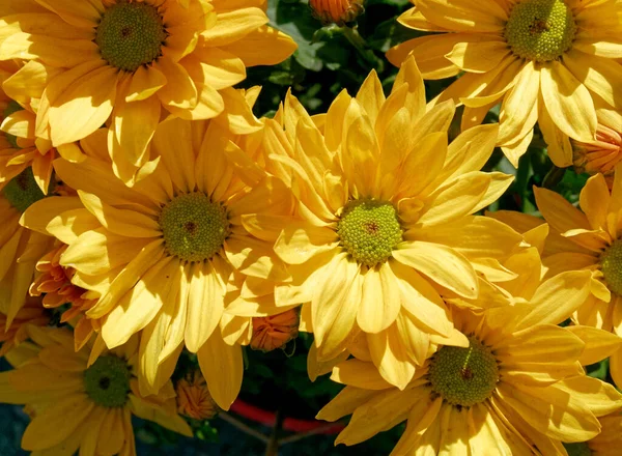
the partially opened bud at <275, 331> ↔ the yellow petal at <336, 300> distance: 22 mm
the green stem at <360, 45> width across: 3 mm
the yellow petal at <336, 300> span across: 10 mm
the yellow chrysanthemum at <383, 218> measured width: 68 mm
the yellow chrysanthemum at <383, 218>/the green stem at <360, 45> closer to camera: the yellow chrysanthemum
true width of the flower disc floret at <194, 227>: 16 mm
